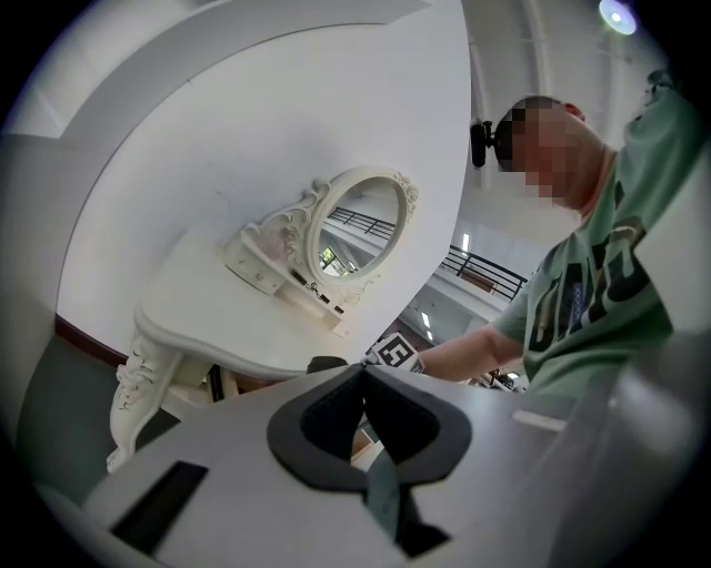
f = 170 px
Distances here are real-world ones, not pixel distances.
The distance of the spot at (470, 264) from the spot at (467, 233) is about 2675 millimeters.
From the lens, the spot at (242, 225) is about 446 millimeters away.
In this image, the depth of the spot at (223, 182) is roughly 347 millimeters.
The spot at (223, 182) and the spot at (252, 215) sit about 131 millimeters from each other.
The spot at (252, 215) sits 451 millimeters from the camera.
From the viewpoint, the spot at (470, 264) is farther than the spot at (223, 216) by approximately 3431 millimeters.
